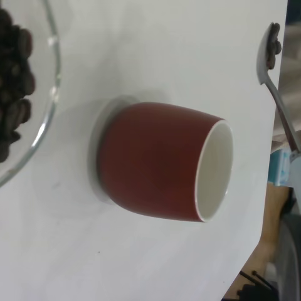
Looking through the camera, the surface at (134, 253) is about 39.4 cm away.
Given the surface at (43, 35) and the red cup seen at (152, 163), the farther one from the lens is the red cup seen at (152, 163).
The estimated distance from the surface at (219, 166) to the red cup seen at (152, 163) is 8.1 cm.
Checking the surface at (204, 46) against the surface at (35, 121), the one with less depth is the surface at (35, 121).
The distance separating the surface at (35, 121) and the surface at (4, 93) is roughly 1.5 cm.
